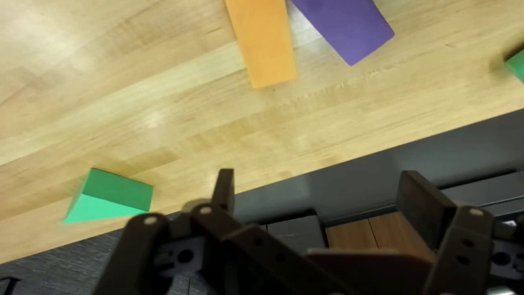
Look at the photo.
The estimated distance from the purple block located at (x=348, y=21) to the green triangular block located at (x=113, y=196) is 29.7 cm.
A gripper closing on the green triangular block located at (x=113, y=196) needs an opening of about 5.5 cm.
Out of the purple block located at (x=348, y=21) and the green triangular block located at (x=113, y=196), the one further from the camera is the green triangular block.
